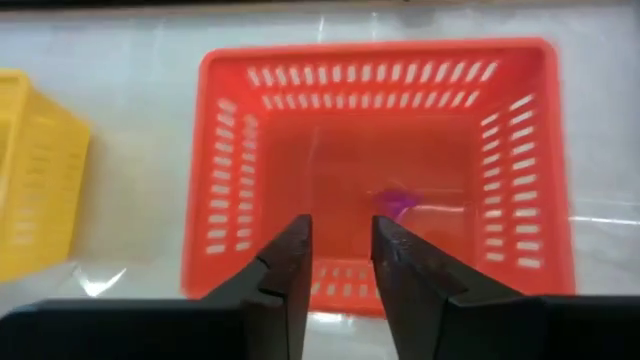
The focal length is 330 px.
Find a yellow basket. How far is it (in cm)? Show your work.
Pixel: (43, 133)
Edge pixels: (44, 96), (44, 267)
Span in the image = 267 - 96 = 171 px
Physical span ≈ 9.5 cm
Distance = focal length × physical span / span in the image = 330 × 9.5 / 171 = 18.3 cm
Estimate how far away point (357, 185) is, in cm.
18.8
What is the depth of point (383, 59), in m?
0.147
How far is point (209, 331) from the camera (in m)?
0.034
